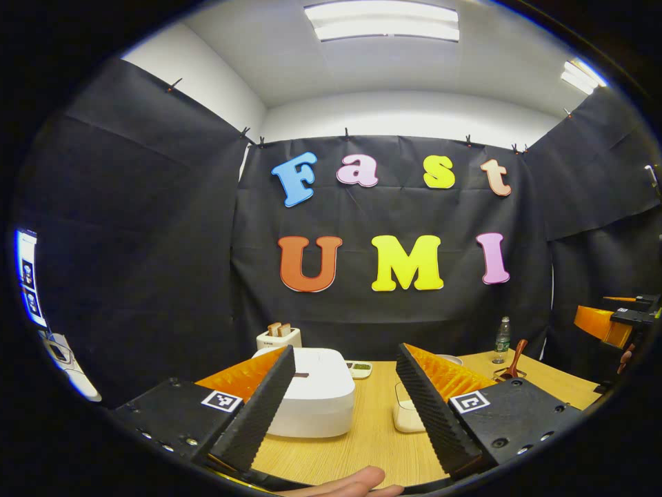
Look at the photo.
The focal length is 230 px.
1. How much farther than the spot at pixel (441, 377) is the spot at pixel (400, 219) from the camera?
around 37.7 inches
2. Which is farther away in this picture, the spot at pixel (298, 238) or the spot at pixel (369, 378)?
the spot at pixel (298, 238)
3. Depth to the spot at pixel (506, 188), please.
around 37.6 inches
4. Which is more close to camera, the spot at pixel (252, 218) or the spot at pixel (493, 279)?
the spot at pixel (493, 279)
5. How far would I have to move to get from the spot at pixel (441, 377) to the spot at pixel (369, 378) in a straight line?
around 28.5 inches
